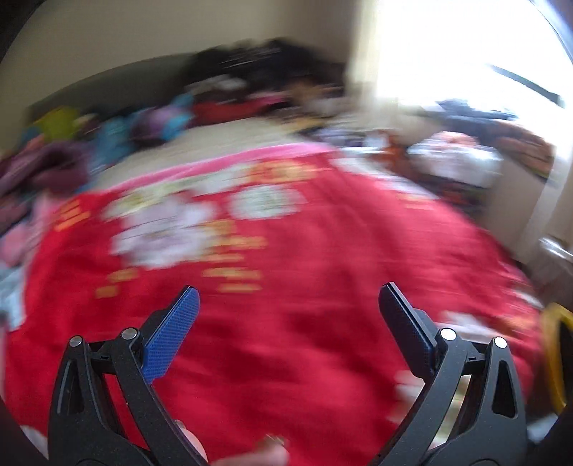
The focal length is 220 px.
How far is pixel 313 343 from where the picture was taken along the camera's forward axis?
18.6 cm

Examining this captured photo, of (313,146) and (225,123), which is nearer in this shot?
(313,146)

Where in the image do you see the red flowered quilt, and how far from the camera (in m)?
[304, 251], 0.284 m

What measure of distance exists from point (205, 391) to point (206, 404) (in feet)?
0.042

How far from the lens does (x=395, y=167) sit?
1.477m

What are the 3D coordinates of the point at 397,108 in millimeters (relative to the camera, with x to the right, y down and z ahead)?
(850, -912, 1348)

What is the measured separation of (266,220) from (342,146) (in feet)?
3.524

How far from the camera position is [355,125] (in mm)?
1449

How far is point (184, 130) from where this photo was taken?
1088 millimetres

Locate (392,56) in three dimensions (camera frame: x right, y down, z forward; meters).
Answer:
(0.801, -1.292, 1.137)

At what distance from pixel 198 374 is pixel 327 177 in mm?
451

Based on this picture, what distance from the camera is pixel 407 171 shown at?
1460 mm

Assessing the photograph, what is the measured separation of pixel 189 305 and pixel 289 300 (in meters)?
0.138

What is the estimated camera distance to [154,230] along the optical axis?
30.6 centimetres

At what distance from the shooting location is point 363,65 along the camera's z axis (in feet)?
4.349

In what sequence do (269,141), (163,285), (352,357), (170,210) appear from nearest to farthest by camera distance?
(352,357)
(163,285)
(170,210)
(269,141)

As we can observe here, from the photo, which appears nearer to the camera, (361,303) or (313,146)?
(361,303)

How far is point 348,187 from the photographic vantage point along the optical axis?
0.452m
